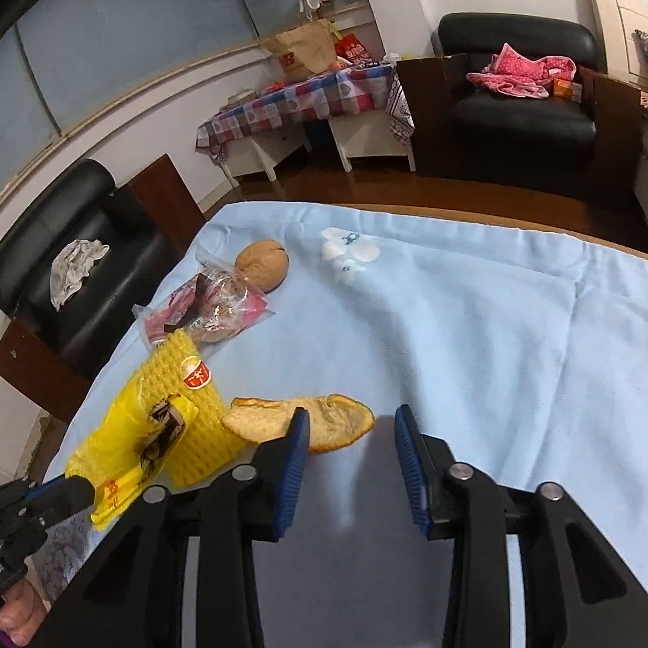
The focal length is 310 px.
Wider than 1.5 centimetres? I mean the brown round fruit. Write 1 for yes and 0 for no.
1
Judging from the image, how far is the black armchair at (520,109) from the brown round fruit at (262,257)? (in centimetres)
About 113.1 centimetres apart.
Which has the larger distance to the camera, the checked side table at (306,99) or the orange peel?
I'd go with the checked side table.
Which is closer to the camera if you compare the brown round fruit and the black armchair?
The brown round fruit is closest.
